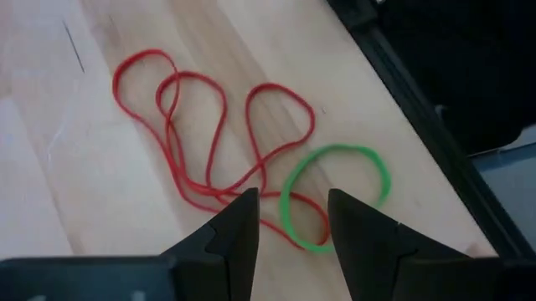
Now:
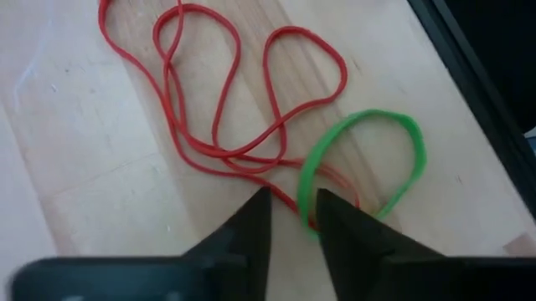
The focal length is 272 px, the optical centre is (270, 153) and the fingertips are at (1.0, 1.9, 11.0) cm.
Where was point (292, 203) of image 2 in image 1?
[277, 227]
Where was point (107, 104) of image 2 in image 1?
[120, 156]
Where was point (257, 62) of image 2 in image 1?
[240, 113]
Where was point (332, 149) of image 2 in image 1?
[304, 178]
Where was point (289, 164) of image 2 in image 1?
[270, 195]
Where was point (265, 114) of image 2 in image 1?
[248, 158]
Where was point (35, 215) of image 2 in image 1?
[65, 248]
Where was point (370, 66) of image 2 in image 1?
[334, 110]
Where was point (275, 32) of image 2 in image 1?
[254, 88]
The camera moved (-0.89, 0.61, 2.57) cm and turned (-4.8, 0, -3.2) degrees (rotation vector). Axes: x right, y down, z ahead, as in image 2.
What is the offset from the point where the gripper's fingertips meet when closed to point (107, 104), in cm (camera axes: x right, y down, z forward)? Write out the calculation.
Same point in image 1: (120, 156)
Lens distortion: small
Corrected for the turn = (120, 156) rotated by (4.8, 0, 3.2) degrees = (120, 125)
Parallax in y = 125 - 104 = 21 px
Pixels from centre = 125 - 153 = -28 px
Depth = (focal length * move down - pixels from centre * move ahead) / parallax = (272 * 0.61 - (-28) * 2.57) / 21 = (165.92 - (-71.96)) / 21 = 237.88 / 21 = 11.3 cm
Right of the camera = (x - centre x) * depth / focal length = (107 - 270) * 11.3 / 272 = -6.8 cm
Down from the camera = (y - centre y) * depth / focal length = (104 - 153) * 11.3 / 272 = -2.0 cm
From the fingertips = (right, down, depth) - fingertips = (-6.8, -2.0, 11.3) - (1.0, 1.9, 11.0) = (-7.8, -3.9, 0.3) cm
Would the fingertips close on that exact spot? no
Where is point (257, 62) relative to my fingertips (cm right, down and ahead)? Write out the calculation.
Same point in image 1: (240, 113)
Lens distortion: small
Corrected for the turn = (240, 113) rotated by (4.8, 0, 3.2) degrees = (242, 88)
Parallax in y = 88 - 62 = 26 px
Pixels from centre = 88 - 153 = -65 px
Depth = (focal length * move down - pixels from centre * move ahead) / parallax = (272 * 0.61 - (-65) * 2.57) / 26 = (165.92 - (-167.05)) / 26 = 332.97 / 26 = 12.8 cm
Right of the camera = (x - centre x) * depth / focal length = (257 - 270) * 12.8 / 272 = -0.6 cm
Down from the camera = (y - centre y) * depth / focal length = (62 - 153) * 12.8 / 272 = -4.3 cm
From the fingertips = (right, down, depth) - fingertips = (-0.6, -4.3, 12.8) - (1.0, 1.9, 11.0) = (-1.6, -6.2, 1.8) cm
Would the fingertips close on that exact spot? no
